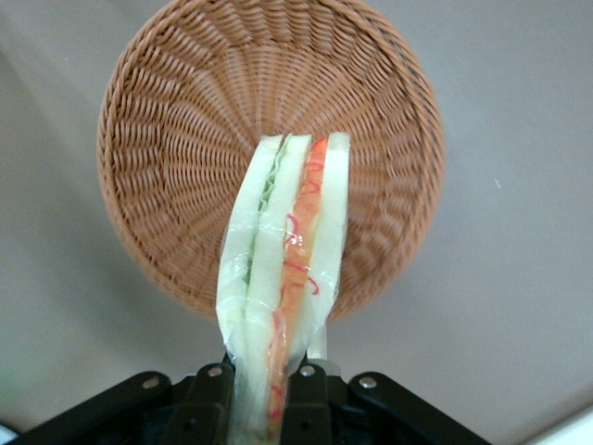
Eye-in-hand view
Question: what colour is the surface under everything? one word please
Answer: grey

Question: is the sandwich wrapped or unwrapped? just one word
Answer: wrapped

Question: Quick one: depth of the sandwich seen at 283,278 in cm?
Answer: 13.7 cm

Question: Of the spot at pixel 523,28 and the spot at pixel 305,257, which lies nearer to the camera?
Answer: the spot at pixel 305,257

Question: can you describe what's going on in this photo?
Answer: a black gripper is holding a wrapped sandwich with white bread and green and orange-red fillings. behind it is a round, brown woven basket on a plain grey surface.

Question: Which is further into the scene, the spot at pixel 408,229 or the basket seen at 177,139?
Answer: the basket seen at 177,139

